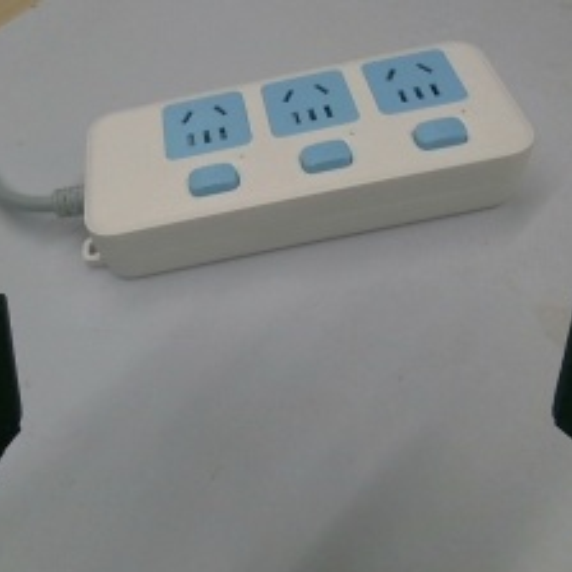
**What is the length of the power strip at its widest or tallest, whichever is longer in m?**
0.17 m.

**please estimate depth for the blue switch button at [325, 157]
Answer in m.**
The blue switch button at [325, 157] sits about 0.20 m away.

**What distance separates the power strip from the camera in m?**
It's roughly 0.21 m from the lens.

